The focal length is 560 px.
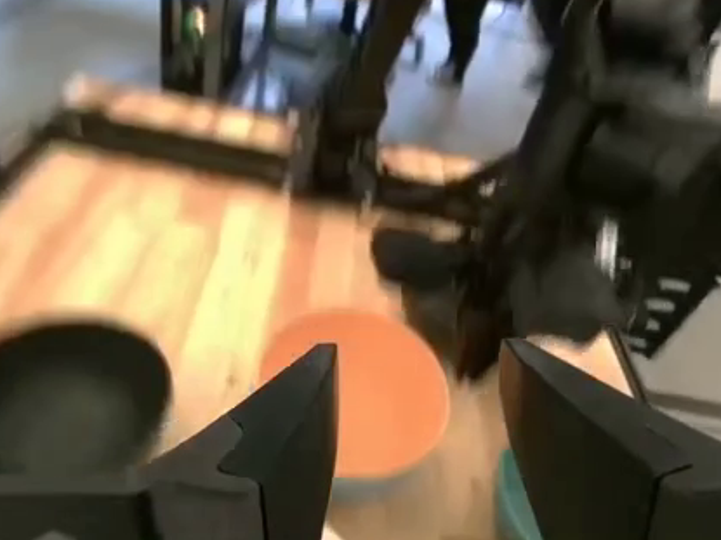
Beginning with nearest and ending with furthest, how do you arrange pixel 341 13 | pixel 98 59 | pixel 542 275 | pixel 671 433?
pixel 671 433
pixel 542 275
pixel 98 59
pixel 341 13

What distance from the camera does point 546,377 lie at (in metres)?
0.086

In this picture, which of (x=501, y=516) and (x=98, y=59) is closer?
(x=501, y=516)

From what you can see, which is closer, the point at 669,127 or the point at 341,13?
the point at 669,127

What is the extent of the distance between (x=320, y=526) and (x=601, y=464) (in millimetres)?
43

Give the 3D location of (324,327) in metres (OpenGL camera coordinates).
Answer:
(-0.031, -0.049, -0.484)

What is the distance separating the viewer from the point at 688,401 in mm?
1861

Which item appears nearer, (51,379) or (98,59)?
(51,379)

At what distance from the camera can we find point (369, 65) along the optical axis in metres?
0.636

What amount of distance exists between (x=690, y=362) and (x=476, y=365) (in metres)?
1.992

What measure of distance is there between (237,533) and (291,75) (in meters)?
3.006

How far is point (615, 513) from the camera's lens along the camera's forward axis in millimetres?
66

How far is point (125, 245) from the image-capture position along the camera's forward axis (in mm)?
619

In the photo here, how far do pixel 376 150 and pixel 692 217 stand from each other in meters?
0.566

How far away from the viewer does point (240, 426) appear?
70 mm

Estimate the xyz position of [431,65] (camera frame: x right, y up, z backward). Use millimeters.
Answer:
(470, 1357, -3708)

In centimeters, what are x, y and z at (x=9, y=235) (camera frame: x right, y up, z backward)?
(-37.0, 3.7, -59.2)

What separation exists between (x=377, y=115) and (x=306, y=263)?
21.1 centimetres

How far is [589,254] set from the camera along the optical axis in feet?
1.043

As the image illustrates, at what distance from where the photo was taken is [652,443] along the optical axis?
6.5 cm

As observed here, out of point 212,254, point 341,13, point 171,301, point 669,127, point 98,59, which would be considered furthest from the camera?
point 341,13

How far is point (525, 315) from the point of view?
0.328 meters

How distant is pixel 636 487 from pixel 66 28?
372.5 centimetres
